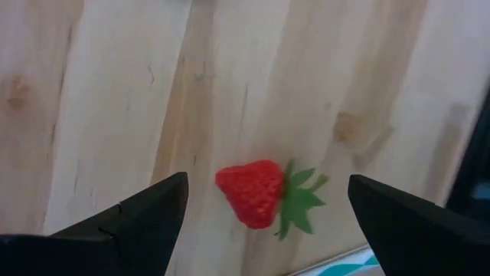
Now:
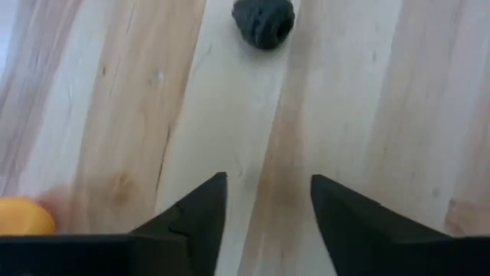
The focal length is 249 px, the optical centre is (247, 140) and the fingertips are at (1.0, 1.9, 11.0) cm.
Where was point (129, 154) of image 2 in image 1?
[20, 54]
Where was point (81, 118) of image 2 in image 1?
out of view
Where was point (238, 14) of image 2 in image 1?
out of view
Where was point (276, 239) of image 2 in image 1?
[190, 141]
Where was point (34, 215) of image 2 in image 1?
out of view
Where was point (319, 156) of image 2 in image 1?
[230, 65]
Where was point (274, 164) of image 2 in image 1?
[186, 69]
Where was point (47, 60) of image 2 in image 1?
out of view
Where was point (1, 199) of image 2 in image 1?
out of view
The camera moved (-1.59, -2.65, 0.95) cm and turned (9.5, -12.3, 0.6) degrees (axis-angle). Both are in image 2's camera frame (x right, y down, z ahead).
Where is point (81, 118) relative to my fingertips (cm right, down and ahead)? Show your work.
In image 1: out of view, so can't triangulate
Depth by eye ≈ 11.8 cm
Right of the camera = (x - centre x) × depth / focal length = (81 - 247) × 11.8 / 249 = -7.9 cm
Down from the camera = (y - centre y) × depth / focal length = (118 - 140) × 11.8 / 249 = -1.0 cm
Offset = (right, down, depth) - fingertips = (-7.9, -1.0, 11.8) - (1.0, 1.9, 11.0) = (-8.9, -2.9, 0.8) cm
Between the fingers? no
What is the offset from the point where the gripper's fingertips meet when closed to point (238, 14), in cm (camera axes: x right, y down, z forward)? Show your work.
In image 1: out of view, so can't triangulate
Depth by eye ≈ 10.5 cm
Right of the camera = (x - centre x) × depth / focal length = (238 - 247) × 10.5 / 249 = -0.4 cm
Down from the camera = (y - centre y) × depth / focal length = (14 - 140) × 10.5 / 249 = -5.3 cm
Offset = (right, down, depth) - fingertips = (-0.4, -5.3, 10.5) - (1.0, 1.9, 11.0) = (-1.4, -7.2, -0.5) cm
Between the fingers? no
